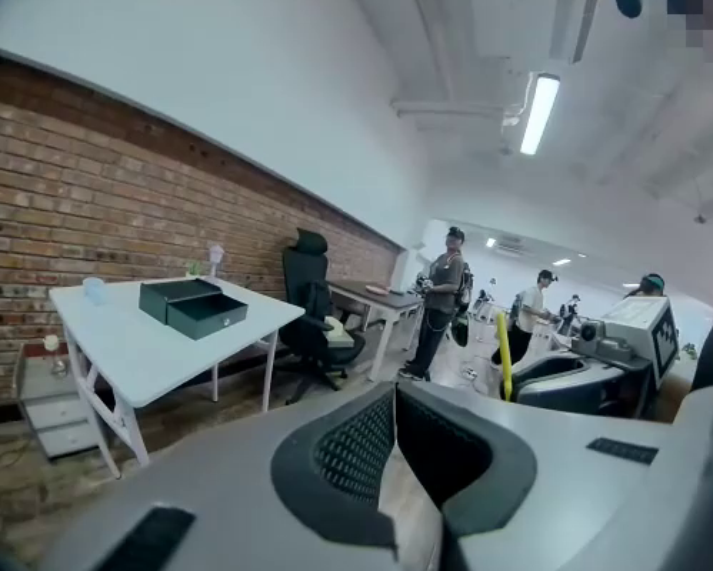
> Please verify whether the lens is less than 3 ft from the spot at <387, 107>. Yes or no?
no
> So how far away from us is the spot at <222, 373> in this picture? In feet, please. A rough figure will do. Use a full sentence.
The z-distance from the camera to the spot at <222, 373> is 4 ft.
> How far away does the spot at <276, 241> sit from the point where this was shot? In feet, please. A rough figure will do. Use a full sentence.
The spot at <276, 241> has a depth from the camera of 5 ft.
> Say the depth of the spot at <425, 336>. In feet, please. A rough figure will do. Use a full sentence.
Measured from the camera, the spot at <425, 336> is 7 ft away.
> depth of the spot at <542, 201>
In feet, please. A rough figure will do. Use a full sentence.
The distance from the camera to the spot at <542, 201> is 8 ft.
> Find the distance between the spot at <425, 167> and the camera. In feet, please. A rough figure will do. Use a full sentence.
The distance between the lens and the spot at <425, 167> is 11 ft.
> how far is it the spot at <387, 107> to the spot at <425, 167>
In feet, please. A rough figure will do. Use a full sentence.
From the spot at <387, 107> to the spot at <425, 167> it is 5 ft.
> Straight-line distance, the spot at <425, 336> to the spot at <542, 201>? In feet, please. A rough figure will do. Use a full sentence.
The actual distance between the spot at <425, 336> and the spot at <542, 201> is close to 9 ft.
